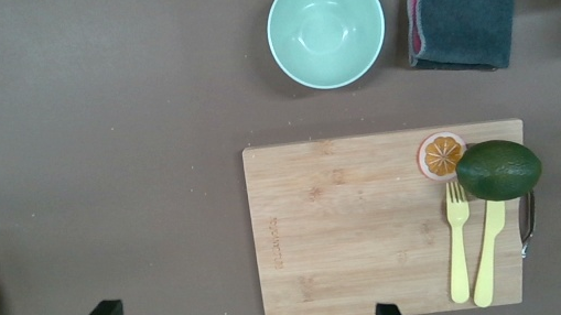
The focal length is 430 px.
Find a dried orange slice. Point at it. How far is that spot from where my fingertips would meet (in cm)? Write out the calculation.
Where the fingertips would meet: at (253, 313), depth ≈ 16.4 cm
Dried orange slice: at (441, 150), depth ≈ 49.3 cm
Ahead = object depth - fingertip depth = 49.3 - 16.4 = 32.9 cm
Right of the fingertips ≈ 19.6 cm
Down from the fingertips ≈ -6.9 cm
Distance = sqrt(ahead^2 + right^2 + down^2) = sqrt(32.9^2 + 19.6^2 + (-6.9)^2) = 38.9 cm
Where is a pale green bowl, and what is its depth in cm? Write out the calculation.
Pixel: (326, 15)
Opposite edges: (268, 28), (384, 28)
Apparent span = 384 - 268 = 116 px
Physical span ≈ 11.8 cm
Distance from the camera = focal length * physical span / apparent span = 430 * 11.8 / 116 = 43.7 cm
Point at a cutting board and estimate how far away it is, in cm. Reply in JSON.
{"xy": [351, 228], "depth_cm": 51.9}
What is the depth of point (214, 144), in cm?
51.6
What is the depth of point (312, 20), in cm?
47.2
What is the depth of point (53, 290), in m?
0.562
